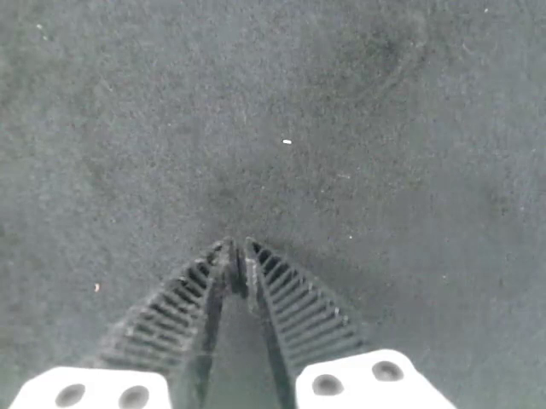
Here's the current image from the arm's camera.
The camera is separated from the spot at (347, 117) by 13 centimetres.
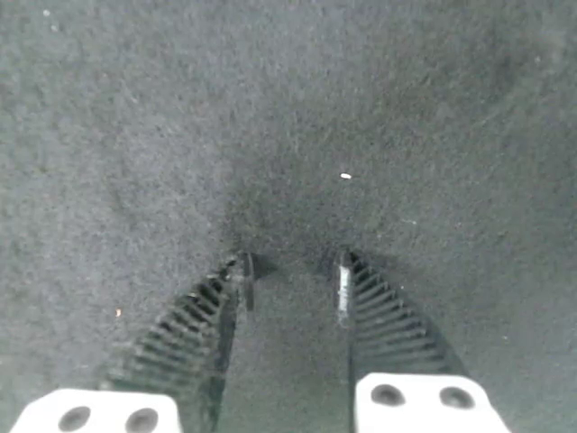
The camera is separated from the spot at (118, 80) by 10 centimetres.
